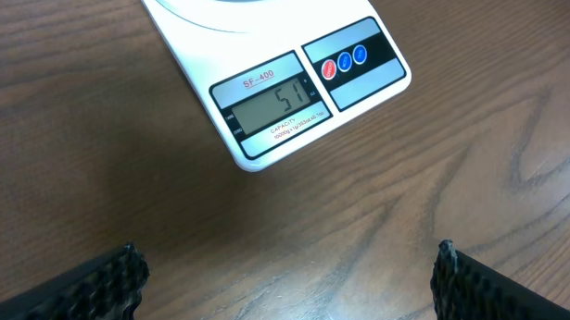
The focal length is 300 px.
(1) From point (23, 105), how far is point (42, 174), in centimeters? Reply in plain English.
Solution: The real-world distance between point (23, 105) and point (42, 174) is approximately 4.9 centimeters.
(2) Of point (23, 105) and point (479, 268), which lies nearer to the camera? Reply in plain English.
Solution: Of point (23, 105) and point (479, 268), the shallower in depth is point (479, 268).
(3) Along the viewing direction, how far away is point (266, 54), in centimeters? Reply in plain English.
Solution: Relative to the camera, point (266, 54) sits at a depth of 20.7 centimeters.
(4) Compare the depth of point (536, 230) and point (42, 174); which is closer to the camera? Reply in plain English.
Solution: Looking at point (536, 230) and point (42, 174), the camera sits closer to point (42, 174).
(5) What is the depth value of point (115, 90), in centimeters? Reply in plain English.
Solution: The camera sees point (115, 90) at a depth of 20.6 centimeters.
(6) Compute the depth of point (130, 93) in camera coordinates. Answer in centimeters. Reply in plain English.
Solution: Point (130, 93) is at a depth of 20.7 centimeters.
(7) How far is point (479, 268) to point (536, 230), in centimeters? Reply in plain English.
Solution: The actual distance between point (479, 268) and point (536, 230) is close to 20.4 centimeters.
